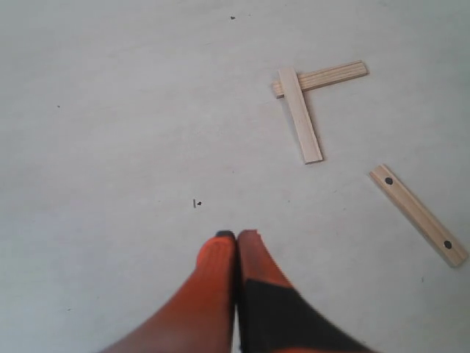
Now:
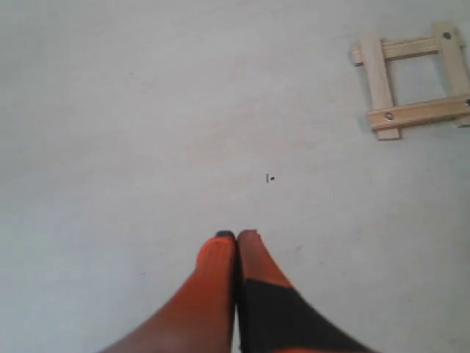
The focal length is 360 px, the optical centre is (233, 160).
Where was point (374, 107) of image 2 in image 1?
[298, 133]
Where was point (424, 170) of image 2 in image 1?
[343, 188]
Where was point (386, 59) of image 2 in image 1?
[303, 90]
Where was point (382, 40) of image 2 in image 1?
[298, 73]
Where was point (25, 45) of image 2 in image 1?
out of view
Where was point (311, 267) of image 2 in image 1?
hidden
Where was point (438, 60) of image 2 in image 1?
[349, 88]
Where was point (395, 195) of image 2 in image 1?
[319, 213]
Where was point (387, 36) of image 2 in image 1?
[302, 69]
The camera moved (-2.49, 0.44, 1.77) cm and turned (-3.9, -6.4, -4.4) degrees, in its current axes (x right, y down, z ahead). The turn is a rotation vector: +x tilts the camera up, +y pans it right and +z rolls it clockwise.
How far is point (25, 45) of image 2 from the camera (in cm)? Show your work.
Same point in image 1: out of view, so can't triangulate
Estimated depth ~ 39.7 cm
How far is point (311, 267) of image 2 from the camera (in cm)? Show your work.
Same point in image 1: hidden, so can't triangulate
Estimated depth ~ 30.0 cm
